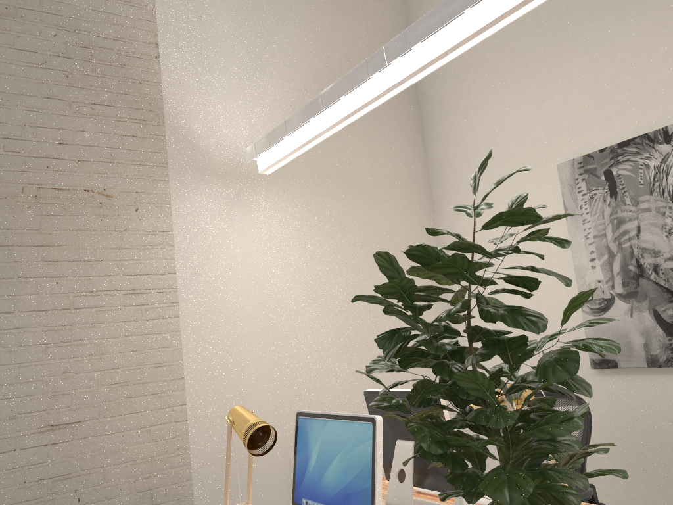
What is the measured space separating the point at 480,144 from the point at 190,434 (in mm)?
2579

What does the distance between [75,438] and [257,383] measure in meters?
0.97

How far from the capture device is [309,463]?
2.00 m

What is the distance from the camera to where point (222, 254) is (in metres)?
3.29

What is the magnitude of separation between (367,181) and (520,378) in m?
2.94

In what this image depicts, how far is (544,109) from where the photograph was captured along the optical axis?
138 inches

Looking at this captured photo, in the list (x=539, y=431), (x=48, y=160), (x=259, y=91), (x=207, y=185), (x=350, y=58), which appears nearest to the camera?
(x=539, y=431)

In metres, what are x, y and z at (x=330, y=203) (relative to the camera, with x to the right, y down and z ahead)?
(-0.04, -0.38, 3.78)

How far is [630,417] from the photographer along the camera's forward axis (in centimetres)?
312

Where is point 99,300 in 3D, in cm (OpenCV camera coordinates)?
(-117, 19, 287)

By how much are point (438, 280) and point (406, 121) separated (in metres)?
3.18

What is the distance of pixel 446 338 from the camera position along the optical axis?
1.20 metres

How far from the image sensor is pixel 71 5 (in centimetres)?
304

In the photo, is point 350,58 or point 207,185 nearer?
point 207,185

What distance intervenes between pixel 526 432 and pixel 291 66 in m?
3.30

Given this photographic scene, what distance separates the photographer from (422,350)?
1172mm

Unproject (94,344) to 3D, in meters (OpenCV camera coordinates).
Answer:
(-1.17, 0.40, 2.82)

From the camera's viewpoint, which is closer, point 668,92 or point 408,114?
point 668,92

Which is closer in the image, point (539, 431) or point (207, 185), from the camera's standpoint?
point (539, 431)

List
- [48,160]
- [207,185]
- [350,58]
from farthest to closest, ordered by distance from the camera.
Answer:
[350,58], [207,185], [48,160]

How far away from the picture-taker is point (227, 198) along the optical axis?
3364 mm

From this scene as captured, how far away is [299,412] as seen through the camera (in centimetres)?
211

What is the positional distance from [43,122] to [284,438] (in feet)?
6.84
